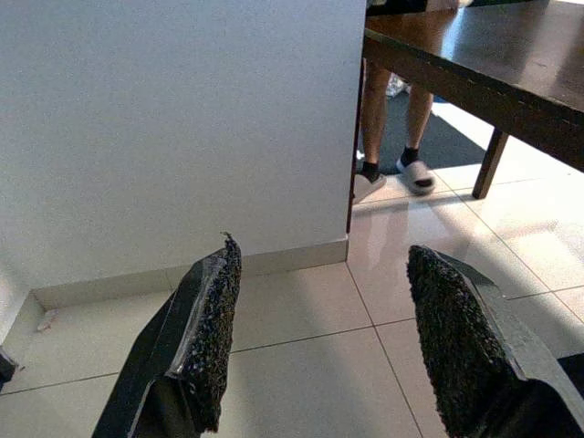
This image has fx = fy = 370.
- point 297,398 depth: 0.859 metres
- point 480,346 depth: 0.072 metres
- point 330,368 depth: 0.925 metres
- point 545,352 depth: 0.070 metres
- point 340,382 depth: 0.890 metres
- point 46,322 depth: 1.027 metres
